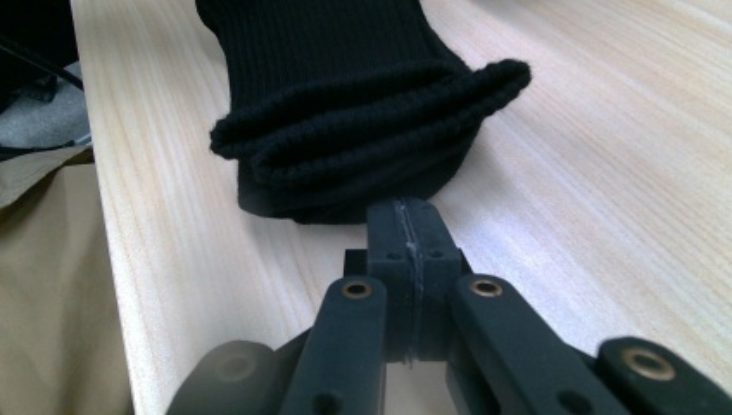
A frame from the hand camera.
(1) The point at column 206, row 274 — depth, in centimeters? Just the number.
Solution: 12.8
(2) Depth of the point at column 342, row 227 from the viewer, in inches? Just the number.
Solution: 5.0
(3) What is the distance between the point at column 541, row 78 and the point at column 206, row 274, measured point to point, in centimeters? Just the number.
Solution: 14.0
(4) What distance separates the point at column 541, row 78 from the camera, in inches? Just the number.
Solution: 5.5
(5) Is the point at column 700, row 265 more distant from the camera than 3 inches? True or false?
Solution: true
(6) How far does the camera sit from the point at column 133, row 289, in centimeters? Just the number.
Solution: 13.0
